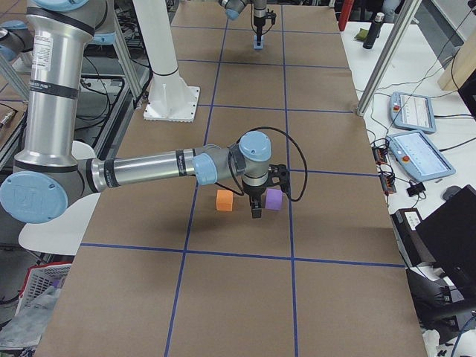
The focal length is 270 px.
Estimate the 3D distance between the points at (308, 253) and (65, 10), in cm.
97.2
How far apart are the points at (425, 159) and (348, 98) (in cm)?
49.3
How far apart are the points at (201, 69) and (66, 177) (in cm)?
124.9
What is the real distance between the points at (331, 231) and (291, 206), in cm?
17.9
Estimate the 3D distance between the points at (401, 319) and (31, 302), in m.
1.789
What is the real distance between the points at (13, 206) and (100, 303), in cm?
51.7
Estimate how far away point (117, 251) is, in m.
1.015
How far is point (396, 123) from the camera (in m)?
1.515
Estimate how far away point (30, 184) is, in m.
0.542
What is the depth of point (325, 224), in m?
1.079
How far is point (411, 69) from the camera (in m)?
1.847
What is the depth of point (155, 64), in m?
1.236
